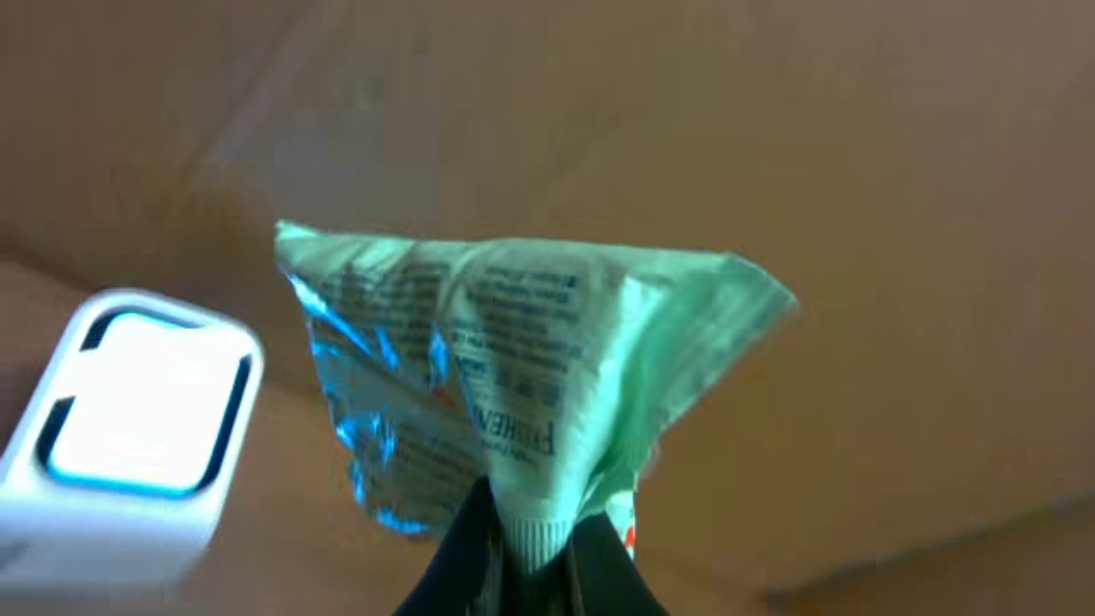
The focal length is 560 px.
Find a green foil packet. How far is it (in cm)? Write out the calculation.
Location: (512, 370)
Edge pixels: (515, 548), (537, 239)
Span in pixels = √((537 - 515)² + (548 - 239)²) = 310 px
Real span ≈ 4.5 cm
Distance from the camera = focal length × real span / span in pixels = 560 × 4.5 / 310 = 8.1 cm
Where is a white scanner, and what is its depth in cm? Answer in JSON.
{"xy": [141, 426], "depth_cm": 25.1}
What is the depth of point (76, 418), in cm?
23.6
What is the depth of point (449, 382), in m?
0.093
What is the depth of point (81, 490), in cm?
23.3
